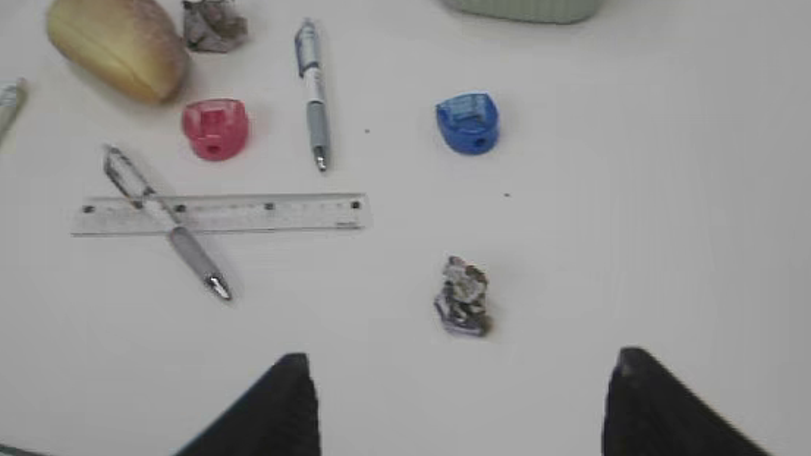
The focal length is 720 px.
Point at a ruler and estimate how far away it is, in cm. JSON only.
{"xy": [245, 211], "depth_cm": 42.2}
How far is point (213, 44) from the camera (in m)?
0.512
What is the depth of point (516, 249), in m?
0.406
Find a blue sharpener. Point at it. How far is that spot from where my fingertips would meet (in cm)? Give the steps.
Where the fingertips would meet: pixel (458, 370), depth ≈ 12.1 cm
Blue sharpener: pixel (467, 116), depth ≈ 44.4 cm
Forward = object depth - fingertip depth = 44.4 - 12.1 = 32.3 cm
Right of the fingertips ≈ 0.2 cm
Down from the fingertips ≈ -8.9 cm
Distance = sqrt(forward^2 + right^2 + down^2) = sqrt(32.3^2 + 0.2^2 + (-8.9)^2) = 33.5 cm
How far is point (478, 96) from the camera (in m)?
0.455
